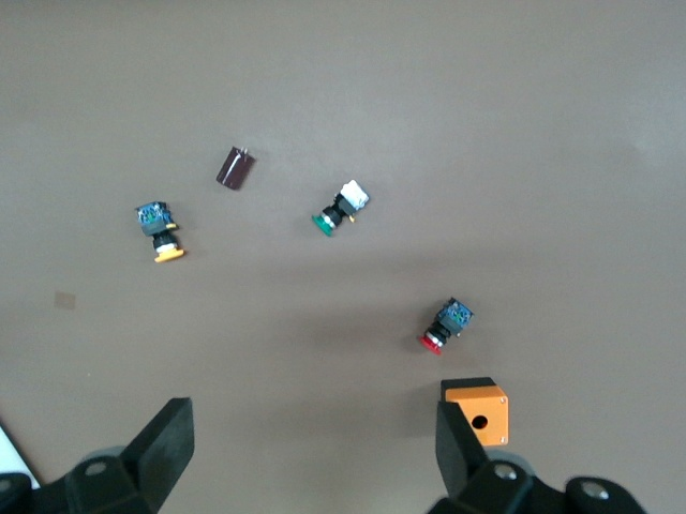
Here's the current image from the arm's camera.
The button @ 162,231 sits 0.56 meters from the camera.
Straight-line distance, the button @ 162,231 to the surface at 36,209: 0.19 meters.
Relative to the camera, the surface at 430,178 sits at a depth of 0.57 meters.
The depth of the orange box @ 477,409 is 0.56 meters.
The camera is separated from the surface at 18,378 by 0.62 meters.
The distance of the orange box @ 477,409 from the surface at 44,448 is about 0.65 meters.
